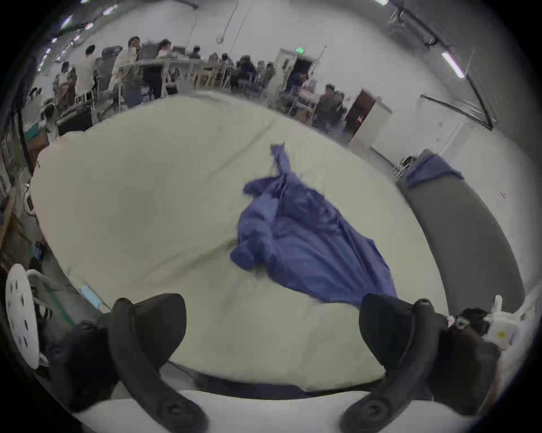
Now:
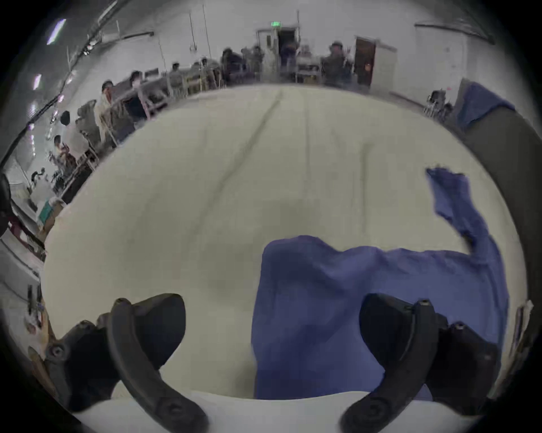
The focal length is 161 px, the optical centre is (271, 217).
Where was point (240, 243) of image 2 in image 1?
[237, 187]
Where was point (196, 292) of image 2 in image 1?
[213, 197]
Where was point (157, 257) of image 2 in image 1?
[192, 180]
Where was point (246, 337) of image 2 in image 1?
[234, 216]
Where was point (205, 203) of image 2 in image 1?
[221, 168]
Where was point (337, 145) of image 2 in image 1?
[292, 167]
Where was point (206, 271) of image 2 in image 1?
[219, 191]
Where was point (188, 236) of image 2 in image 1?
[211, 177]
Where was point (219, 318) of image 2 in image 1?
[223, 207]
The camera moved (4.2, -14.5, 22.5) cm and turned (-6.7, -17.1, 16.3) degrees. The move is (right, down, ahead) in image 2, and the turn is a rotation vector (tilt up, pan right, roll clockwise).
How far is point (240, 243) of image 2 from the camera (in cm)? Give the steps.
Match in image 1: (237, 187)
Lens distortion: small
Without the rotation = (237, 187) rotated by (6.7, 17.1, -16.3) degrees = (275, 172)
Disparity in y = 172 - 243 = -71 px
Pixels from centre = 172 - 217 = -45 px
Depth = (focal length · move down - pixels from centre · move ahead) / disparity = (161 · (-14.5) - (-45) · 22.5) / (-71) = (-2334.5 - (-1012.5)) / (-71) = -1322 / (-71) = 18.6 cm
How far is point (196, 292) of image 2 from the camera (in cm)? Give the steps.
Match in image 1: (213, 197)
Lens distortion: too large to triangulate
Depth ≈ 14.8 cm
